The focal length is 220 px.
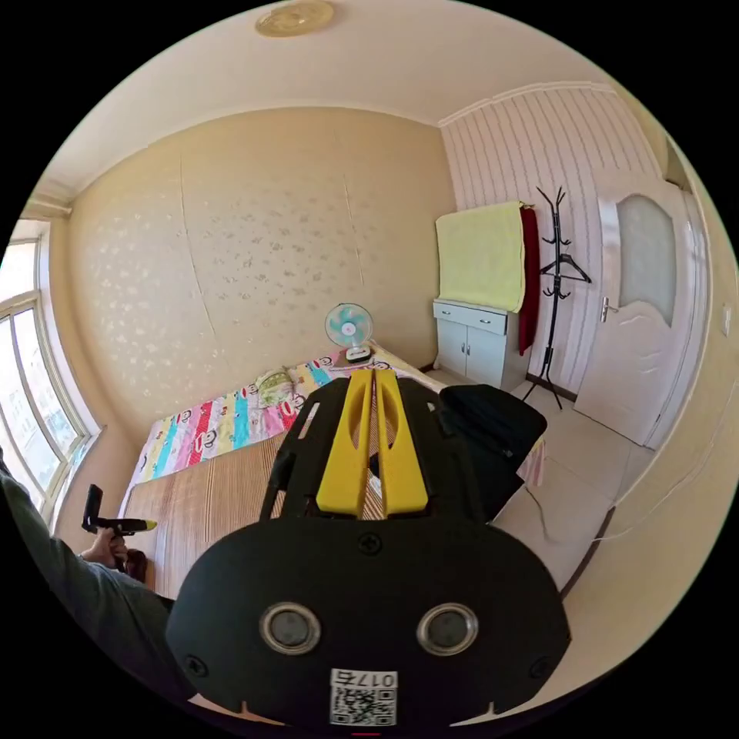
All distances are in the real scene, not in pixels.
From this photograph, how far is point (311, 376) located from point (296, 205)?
126.0 cm

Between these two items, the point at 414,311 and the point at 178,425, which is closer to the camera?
the point at 178,425

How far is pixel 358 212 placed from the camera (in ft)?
4.611

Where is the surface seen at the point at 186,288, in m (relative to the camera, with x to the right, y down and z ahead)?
(-1.244, -0.624, 1.122)

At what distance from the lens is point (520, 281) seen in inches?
51.51

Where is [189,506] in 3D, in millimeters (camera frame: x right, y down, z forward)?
(-779, 570, 664)

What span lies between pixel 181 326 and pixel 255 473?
1192 mm

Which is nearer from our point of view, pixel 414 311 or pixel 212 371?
pixel 212 371

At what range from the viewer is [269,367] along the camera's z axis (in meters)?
1.570

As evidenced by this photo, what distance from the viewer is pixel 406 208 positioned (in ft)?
5.013

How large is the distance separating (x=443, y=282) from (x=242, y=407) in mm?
2070

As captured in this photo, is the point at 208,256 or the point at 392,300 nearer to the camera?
the point at 208,256

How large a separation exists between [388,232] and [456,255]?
0.661 meters

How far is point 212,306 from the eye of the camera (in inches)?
49.09

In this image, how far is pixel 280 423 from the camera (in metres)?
1.118

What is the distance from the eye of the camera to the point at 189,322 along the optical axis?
47.59 inches

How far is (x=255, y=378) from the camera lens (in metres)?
1.554

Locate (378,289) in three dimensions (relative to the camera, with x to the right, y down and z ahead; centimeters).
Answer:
(10.9, -74.6, 172.2)

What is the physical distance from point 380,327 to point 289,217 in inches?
45.59

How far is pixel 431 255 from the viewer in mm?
1804

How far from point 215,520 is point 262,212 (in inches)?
70.90
